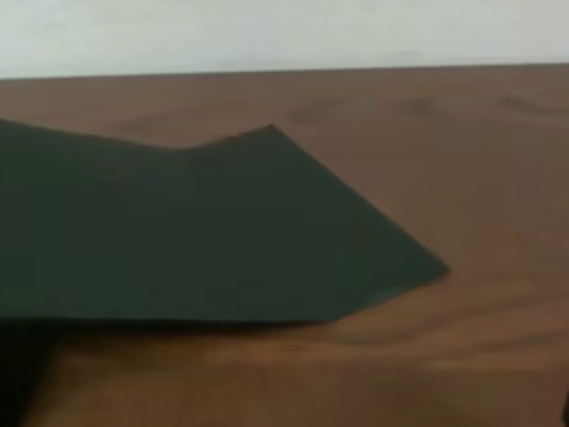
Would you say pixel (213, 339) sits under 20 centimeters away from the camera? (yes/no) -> no
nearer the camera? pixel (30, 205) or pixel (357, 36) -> pixel (30, 205)
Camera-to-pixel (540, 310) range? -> 35.3 centimeters
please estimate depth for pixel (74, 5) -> 56.6 centimeters
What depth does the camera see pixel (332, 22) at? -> 57.0 centimeters
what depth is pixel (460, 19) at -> 57.0 centimeters
